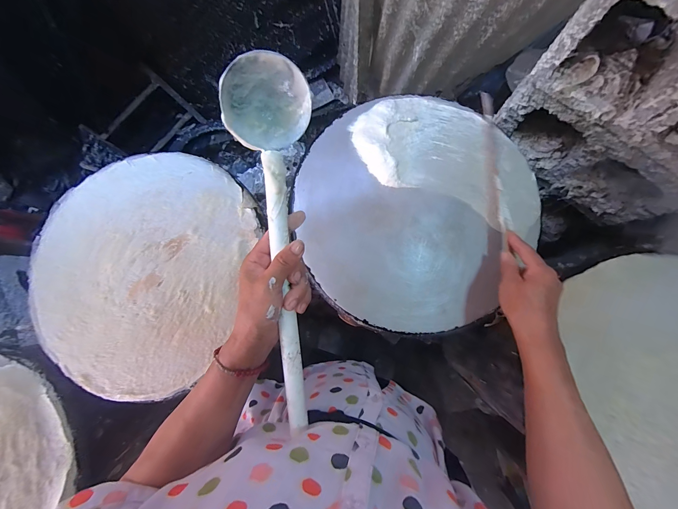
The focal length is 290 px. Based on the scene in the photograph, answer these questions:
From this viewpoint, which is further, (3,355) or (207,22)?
(207,22)

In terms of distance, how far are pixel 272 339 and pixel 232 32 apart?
1285 mm

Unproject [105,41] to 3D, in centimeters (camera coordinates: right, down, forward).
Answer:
(-79.4, -72.2, 97.5)

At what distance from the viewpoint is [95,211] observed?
0.459 meters

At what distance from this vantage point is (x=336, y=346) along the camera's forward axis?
1133 millimetres

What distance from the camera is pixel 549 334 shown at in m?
0.313

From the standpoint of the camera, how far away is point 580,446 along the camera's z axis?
0.257 meters

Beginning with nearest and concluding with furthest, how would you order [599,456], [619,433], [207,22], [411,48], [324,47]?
[599,456], [619,433], [411,48], [207,22], [324,47]

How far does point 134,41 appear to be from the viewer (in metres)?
1.026

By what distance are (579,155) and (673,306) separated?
0.340 metres

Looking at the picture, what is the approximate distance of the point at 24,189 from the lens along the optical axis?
1.335 metres

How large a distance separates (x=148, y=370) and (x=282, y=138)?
38.9 centimetres

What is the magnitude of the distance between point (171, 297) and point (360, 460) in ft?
1.127

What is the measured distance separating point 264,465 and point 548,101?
2.342 ft

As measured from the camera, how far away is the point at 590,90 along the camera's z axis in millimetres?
490

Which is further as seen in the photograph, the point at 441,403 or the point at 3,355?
the point at 441,403

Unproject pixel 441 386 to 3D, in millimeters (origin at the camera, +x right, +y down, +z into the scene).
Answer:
(393, 507, 1104)

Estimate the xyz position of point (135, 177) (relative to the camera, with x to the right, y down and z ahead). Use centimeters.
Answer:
(-33.4, -12.7, 47.2)

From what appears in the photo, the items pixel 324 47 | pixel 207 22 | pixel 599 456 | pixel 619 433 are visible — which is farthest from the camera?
pixel 324 47

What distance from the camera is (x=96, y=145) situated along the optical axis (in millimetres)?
1230

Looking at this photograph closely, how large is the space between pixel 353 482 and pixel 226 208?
15.27 inches

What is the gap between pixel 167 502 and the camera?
0.217 metres

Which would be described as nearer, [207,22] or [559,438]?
[559,438]
